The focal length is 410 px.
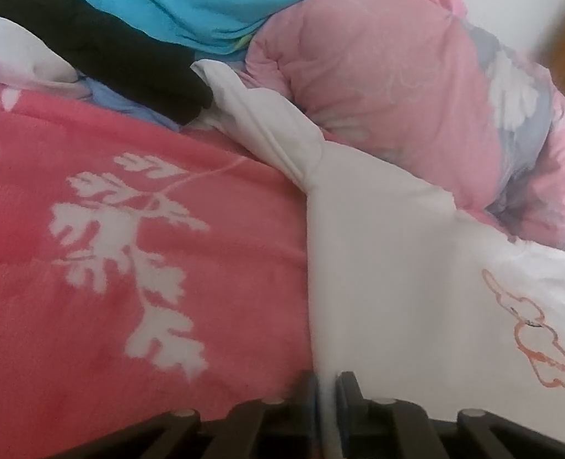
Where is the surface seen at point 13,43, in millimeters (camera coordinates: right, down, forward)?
(-171, -123, 198)

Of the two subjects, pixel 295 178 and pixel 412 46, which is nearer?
pixel 295 178

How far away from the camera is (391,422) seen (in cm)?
8.5

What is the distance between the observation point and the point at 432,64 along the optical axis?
0.458 m

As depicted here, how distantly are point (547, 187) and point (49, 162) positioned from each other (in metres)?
0.637

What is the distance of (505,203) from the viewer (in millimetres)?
611

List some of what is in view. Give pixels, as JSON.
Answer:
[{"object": "white garment", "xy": [429, 296]}, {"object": "orange outline drawing", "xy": [539, 345]}]

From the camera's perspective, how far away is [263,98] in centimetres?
35.1

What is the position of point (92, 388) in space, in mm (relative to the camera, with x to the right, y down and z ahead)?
(-55, 43, 101)

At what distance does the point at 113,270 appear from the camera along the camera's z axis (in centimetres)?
14.5

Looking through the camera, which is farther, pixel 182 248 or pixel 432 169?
pixel 432 169

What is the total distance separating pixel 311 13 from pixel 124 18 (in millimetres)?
217

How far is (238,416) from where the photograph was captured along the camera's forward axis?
8.7cm

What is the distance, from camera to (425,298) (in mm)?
238

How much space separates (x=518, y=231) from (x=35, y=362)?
693mm

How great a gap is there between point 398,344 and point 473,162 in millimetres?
409

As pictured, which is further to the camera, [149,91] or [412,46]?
[412,46]

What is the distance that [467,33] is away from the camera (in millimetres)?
507
